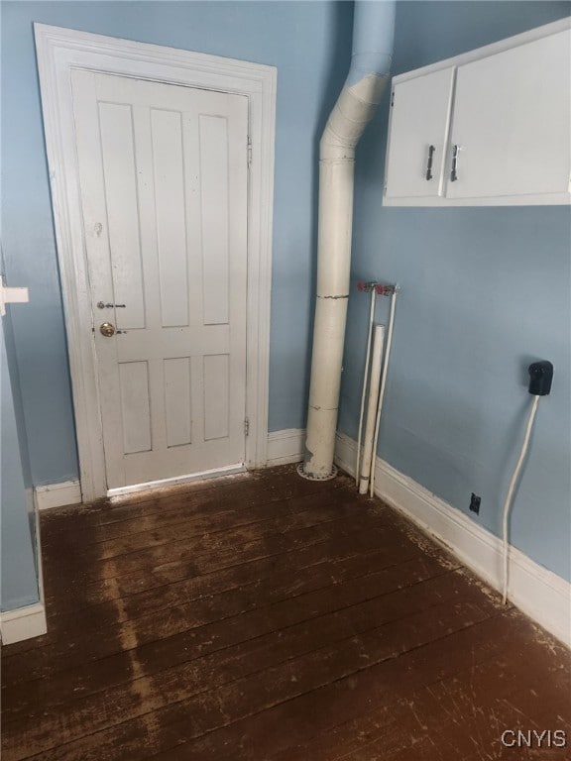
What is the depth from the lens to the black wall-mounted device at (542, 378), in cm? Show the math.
Opposite edges: (540, 360), (540, 397)
True span across the view ≈ 13.0 cm
Apparent span = 397 - 360 = 37 px
Focal length ≈ 500 px
Depth = focal length * true span / apparent span = 500 * 13.0 / 37 = 175.7 cm
